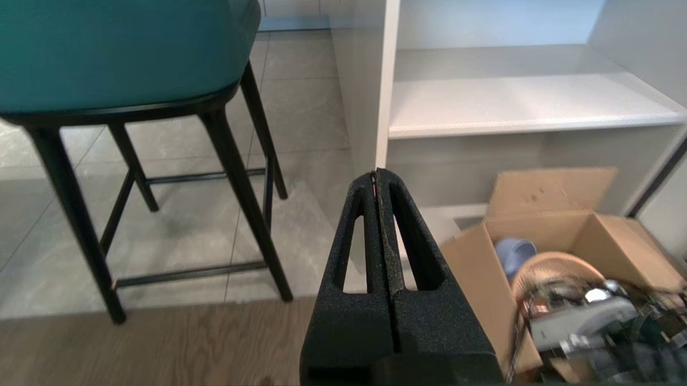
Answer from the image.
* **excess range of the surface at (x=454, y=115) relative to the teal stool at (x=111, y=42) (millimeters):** 213
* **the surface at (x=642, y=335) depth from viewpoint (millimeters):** 539
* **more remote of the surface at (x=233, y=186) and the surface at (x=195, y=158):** surface at (x=195, y=158)
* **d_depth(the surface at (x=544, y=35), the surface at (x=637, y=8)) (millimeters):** 123
